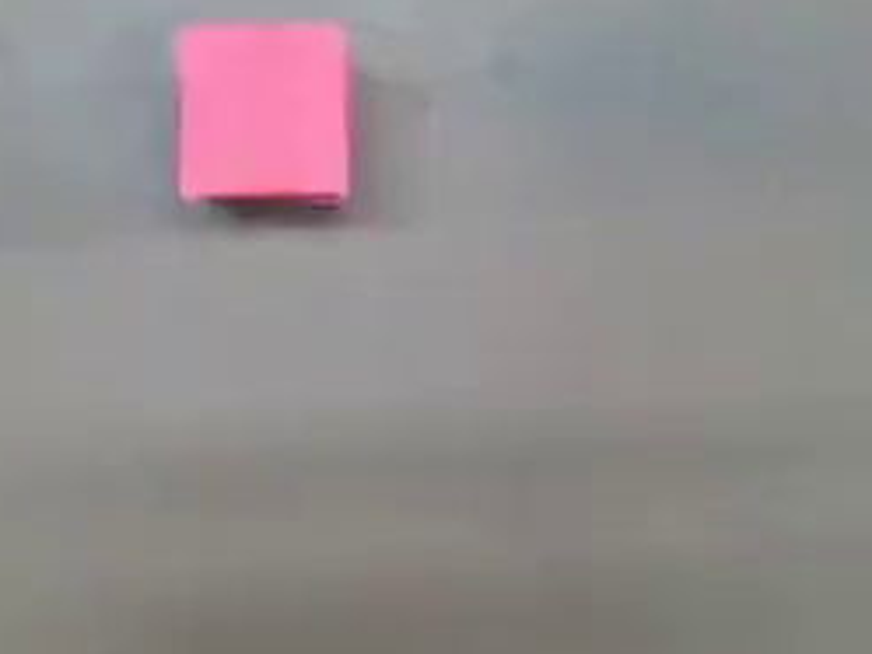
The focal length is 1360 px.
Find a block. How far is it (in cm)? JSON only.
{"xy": [260, 82], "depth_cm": 48.1}
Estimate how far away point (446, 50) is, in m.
0.596
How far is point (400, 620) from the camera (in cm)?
63.0
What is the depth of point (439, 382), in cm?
61.6
